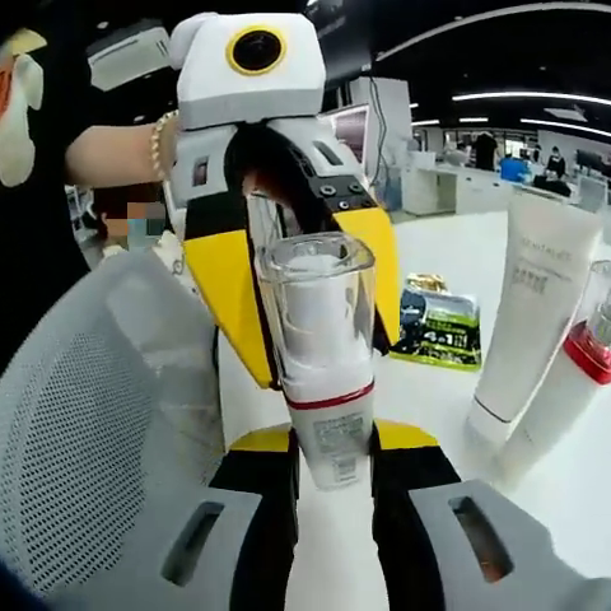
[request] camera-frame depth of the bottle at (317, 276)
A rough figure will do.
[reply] Approximately 2 inches.
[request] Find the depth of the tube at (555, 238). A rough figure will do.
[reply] Approximately 4 inches.
